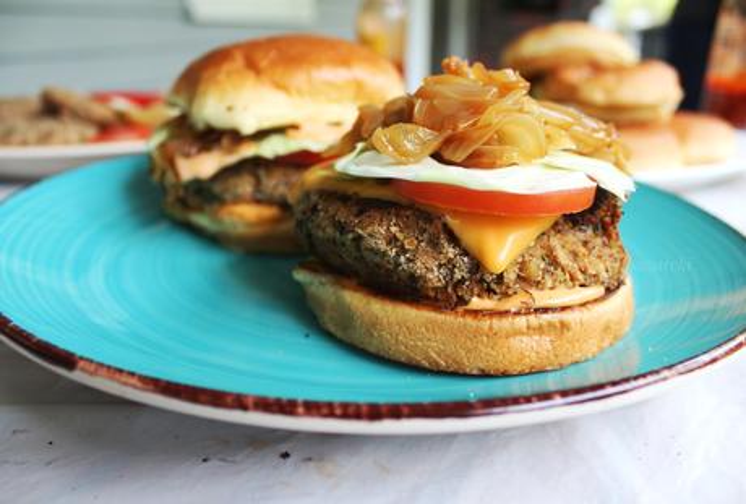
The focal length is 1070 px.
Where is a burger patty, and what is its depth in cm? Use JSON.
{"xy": [441, 258], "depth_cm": 33.4}
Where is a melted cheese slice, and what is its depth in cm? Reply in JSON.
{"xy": [463, 224], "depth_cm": 33.1}
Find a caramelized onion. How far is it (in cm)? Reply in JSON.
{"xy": [479, 122], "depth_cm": 33.5}
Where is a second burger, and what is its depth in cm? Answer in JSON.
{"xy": [261, 130], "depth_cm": 46.2}
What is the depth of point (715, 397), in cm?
33.5
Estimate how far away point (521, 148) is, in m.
0.335
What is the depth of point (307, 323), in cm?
37.2
